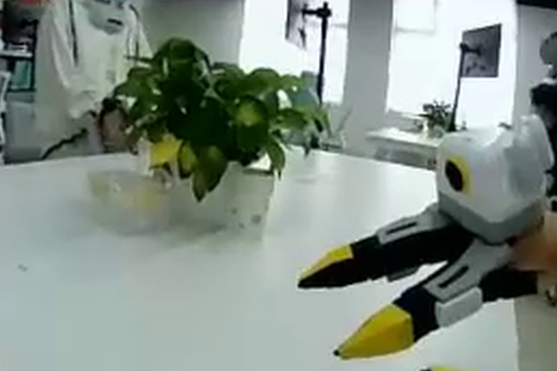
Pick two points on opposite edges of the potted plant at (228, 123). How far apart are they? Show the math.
Real span ≈ 31.8 cm
Endpoints: (143, 60), (283, 165)
Span in the image = √((283 − 143)² + (165 − 60)²) = 175 px
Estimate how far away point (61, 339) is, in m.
0.414
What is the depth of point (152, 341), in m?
0.437
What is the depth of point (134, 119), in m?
0.839
